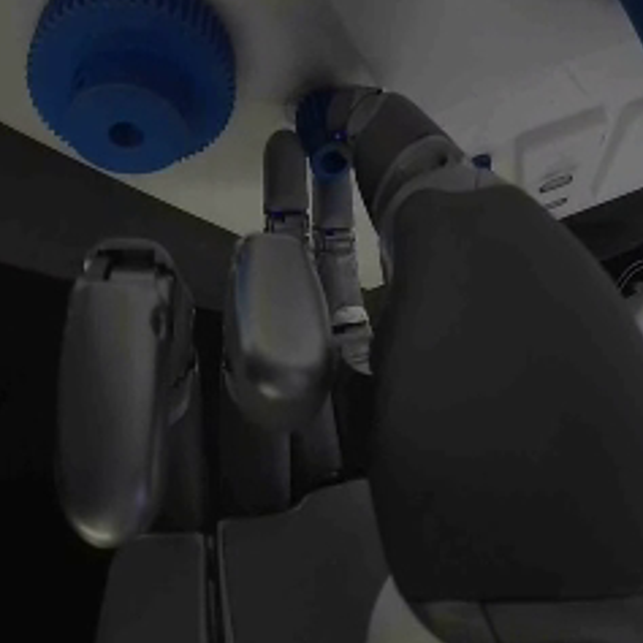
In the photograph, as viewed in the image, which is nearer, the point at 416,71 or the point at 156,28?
the point at 156,28

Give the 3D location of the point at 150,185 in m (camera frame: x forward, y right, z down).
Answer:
(0.153, -0.079, -0.046)

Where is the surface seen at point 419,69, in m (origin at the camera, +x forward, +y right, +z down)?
(0.095, 0.028, -0.061)

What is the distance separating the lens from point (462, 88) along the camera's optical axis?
0.103m

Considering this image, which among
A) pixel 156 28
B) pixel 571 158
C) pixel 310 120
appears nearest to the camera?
pixel 156 28

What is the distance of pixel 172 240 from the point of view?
0.207m

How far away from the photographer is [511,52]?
0.287 ft

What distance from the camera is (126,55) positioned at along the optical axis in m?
0.075

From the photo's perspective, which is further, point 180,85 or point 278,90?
point 278,90

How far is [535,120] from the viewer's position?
14.3cm

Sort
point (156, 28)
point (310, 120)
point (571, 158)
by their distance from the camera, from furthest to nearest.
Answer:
point (571, 158) > point (310, 120) > point (156, 28)

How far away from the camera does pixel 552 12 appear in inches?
2.83

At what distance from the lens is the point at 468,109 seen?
134 mm

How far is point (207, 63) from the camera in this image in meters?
0.087

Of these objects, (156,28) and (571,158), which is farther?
(571,158)

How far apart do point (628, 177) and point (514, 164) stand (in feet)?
0.431

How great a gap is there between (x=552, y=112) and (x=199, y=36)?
15.5cm

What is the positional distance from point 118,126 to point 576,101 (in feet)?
0.617

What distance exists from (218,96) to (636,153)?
248 millimetres

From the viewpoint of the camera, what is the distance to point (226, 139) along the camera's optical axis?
135 millimetres

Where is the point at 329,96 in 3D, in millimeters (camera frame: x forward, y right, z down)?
(115, 1, -61)

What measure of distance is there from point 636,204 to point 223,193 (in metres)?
0.405

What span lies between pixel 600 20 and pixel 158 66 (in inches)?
5.07
